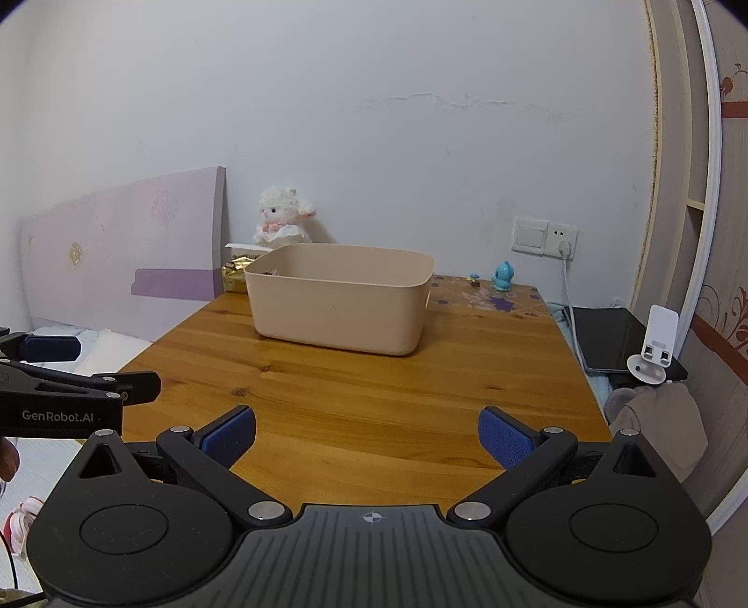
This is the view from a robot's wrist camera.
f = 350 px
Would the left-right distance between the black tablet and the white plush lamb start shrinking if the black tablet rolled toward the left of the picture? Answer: Yes
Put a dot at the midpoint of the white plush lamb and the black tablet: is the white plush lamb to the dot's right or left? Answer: Left
